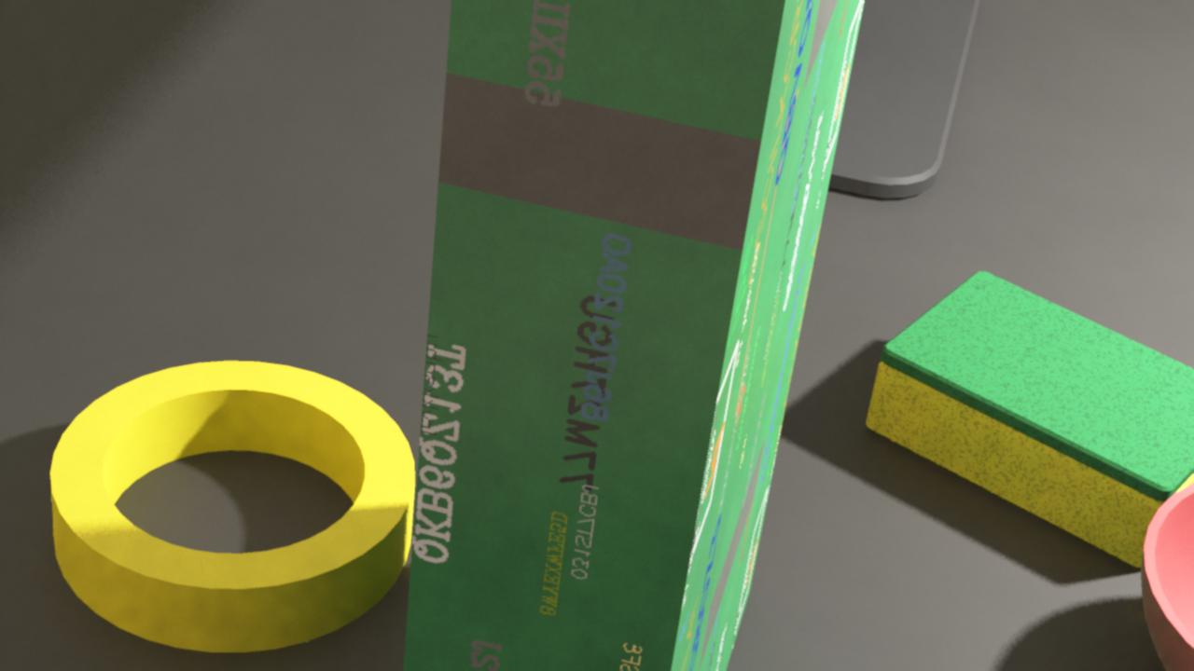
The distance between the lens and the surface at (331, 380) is 67.3 centimetres.
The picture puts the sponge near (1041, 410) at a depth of 68.2 centimetres.
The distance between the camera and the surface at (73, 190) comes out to 78.9 centimetres.
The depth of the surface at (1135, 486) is 66.1 centimetres.
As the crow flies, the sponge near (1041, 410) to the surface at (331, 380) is 22.3 centimetres.
